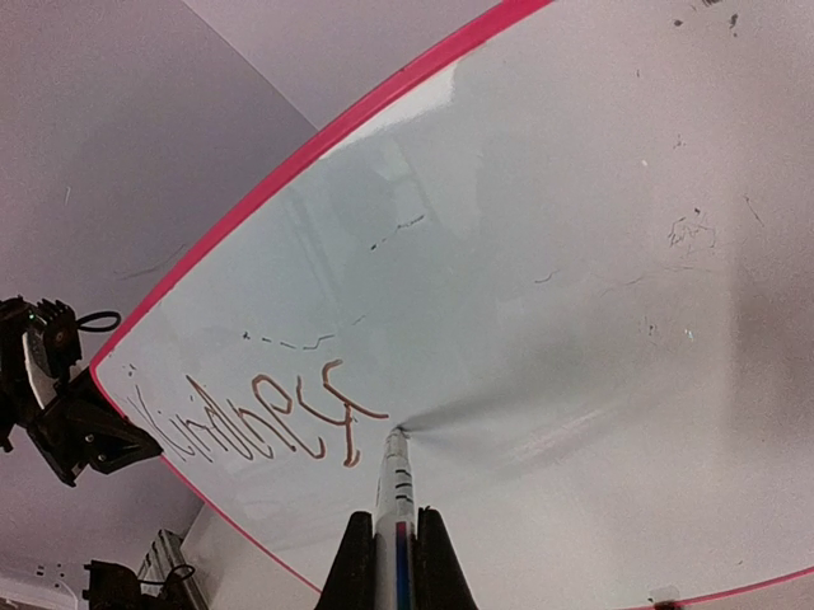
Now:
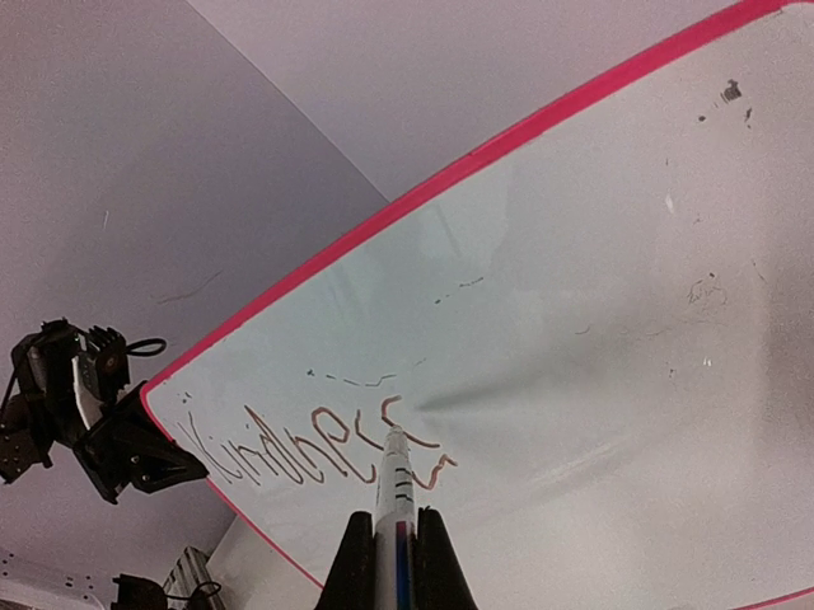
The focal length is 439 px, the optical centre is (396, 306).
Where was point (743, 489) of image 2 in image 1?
[733, 466]
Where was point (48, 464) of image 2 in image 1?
[9, 448]
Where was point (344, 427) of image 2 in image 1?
[286, 397]
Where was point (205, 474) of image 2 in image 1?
[159, 452]
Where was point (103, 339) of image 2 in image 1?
[51, 313]
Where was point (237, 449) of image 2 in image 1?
[185, 423]
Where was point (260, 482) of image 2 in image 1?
[211, 458]
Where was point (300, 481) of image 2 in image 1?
[250, 456]
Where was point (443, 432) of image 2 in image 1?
[391, 401]
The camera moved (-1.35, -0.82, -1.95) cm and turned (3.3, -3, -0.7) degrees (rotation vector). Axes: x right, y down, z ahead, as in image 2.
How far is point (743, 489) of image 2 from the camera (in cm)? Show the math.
Same point in image 1: (733, 466)
Lens distortion: too large to triangulate
Depth by eye ≈ 13.1 cm
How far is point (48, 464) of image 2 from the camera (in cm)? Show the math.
Same point in image 1: (9, 448)
Lens distortion: too large to triangulate
Depth by eye ≈ 31.5 cm
